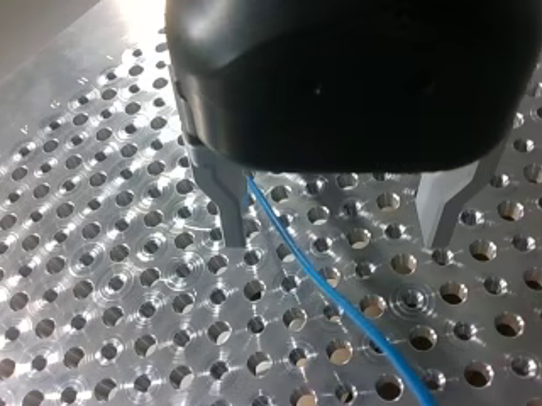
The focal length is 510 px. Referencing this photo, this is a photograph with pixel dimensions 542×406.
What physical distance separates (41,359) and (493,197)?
181mm

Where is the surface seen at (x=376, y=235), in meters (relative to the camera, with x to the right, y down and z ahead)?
(0.040, 0.012, 0.193)

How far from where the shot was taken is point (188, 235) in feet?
0.704

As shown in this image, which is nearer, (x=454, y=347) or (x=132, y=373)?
(x=454, y=347)

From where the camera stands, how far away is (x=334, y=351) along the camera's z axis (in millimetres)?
176

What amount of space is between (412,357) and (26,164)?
0.663 feet

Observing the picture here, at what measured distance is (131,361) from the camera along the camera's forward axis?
189mm

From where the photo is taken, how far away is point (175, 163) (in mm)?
238

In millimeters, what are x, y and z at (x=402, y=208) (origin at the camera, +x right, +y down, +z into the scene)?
(51, 2, 196)

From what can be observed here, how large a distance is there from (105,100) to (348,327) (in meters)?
0.176

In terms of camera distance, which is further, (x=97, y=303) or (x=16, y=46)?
(x=16, y=46)

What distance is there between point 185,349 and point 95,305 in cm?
4.4

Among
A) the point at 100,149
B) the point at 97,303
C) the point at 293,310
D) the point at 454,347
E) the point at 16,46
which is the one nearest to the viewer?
the point at 454,347

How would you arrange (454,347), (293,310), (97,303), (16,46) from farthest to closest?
(16,46) → (97,303) → (293,310) → (454,347)

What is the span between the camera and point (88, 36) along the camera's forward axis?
308mm

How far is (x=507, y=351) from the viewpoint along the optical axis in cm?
16.0

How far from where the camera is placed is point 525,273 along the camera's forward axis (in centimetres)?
17.3

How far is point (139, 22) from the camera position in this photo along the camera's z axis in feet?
0.997

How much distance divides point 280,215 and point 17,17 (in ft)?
0.813

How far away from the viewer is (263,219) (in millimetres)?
209

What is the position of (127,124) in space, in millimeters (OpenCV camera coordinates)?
(-70, -39, 259)

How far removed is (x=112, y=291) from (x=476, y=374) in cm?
13.8
